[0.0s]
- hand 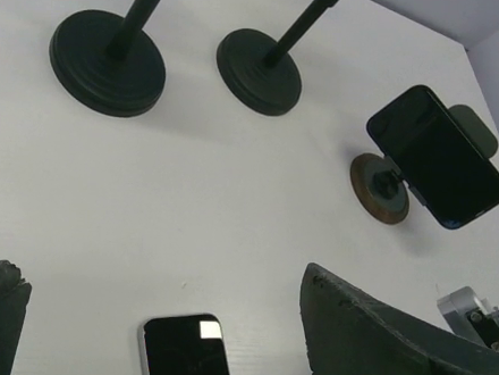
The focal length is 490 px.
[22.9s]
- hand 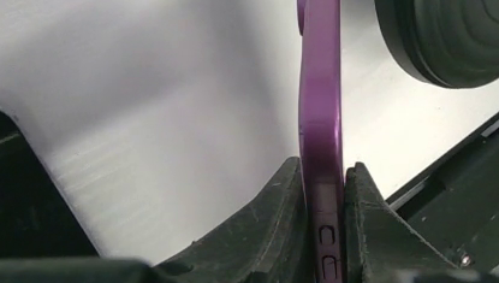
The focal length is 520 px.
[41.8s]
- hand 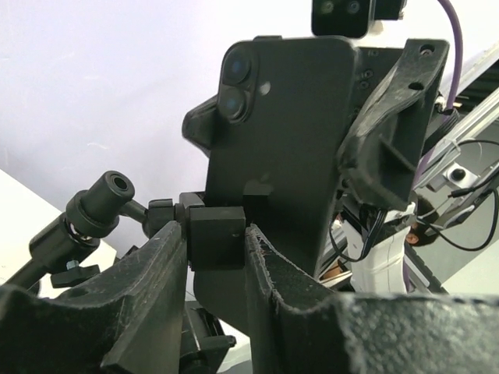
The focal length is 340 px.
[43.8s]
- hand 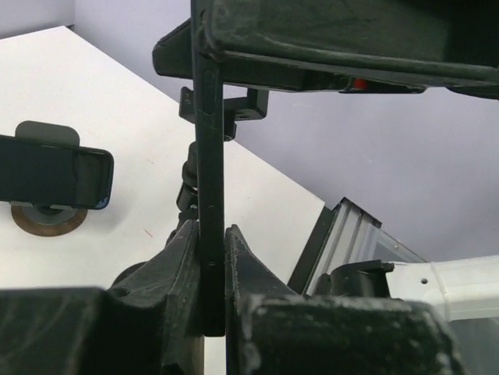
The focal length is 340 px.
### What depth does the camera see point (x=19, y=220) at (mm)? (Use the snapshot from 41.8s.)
about 472 mm

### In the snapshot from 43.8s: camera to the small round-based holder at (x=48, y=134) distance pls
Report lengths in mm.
about 368 mm

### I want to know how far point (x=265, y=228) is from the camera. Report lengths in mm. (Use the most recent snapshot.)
about 582 mm

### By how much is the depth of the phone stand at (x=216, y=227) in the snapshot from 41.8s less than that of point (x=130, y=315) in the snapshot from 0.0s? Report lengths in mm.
233 mm

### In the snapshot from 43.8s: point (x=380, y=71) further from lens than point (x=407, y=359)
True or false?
true

